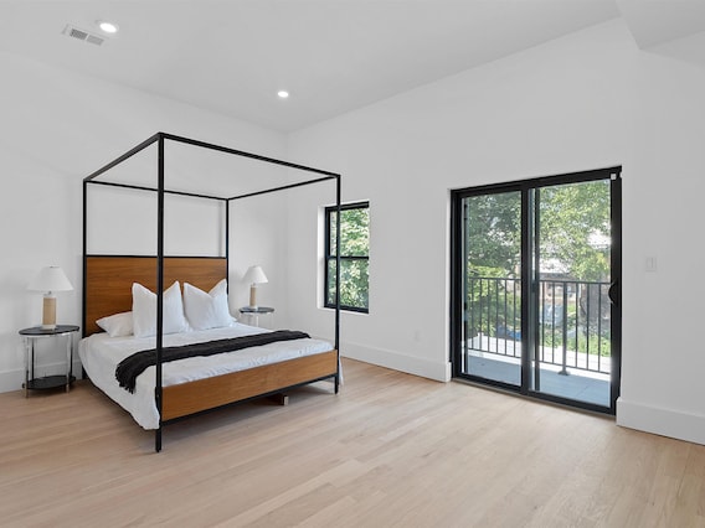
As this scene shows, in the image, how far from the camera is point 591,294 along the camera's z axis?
10.6 ft

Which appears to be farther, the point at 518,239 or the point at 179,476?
the point at 518,239

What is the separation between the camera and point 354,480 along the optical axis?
2.17 metres

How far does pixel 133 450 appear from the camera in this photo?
2468 mm

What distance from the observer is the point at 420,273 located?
4.14 m

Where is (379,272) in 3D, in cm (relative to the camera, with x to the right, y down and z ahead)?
(30, 9, 455)

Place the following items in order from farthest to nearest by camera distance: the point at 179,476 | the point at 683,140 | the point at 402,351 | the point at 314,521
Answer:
the point at 402,351 > the point at 683,140 > the point at 179,476 > the point at 314,521

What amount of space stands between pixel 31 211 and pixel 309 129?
3.18 meters

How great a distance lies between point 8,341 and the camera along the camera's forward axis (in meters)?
3.48

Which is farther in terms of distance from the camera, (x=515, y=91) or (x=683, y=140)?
(x=515, y=91)

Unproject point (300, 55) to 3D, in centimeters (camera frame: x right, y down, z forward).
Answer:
(-45, -181, 350)

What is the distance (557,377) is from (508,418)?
76cm

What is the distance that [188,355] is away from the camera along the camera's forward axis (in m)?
2.97

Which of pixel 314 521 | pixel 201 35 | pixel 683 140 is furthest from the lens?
pixel 201 35

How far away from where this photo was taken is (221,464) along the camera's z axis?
233 cm

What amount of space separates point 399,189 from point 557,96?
1661 millimetres

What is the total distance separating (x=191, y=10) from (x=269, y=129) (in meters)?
2.56

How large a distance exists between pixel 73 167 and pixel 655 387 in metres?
5.15

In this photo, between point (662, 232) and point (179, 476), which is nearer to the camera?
point (179, 476)

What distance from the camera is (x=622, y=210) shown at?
2.95 m

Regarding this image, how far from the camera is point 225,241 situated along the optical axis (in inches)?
193

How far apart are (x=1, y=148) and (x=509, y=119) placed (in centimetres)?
437

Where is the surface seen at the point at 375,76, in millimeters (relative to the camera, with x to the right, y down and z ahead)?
(220, -1810, 3911)
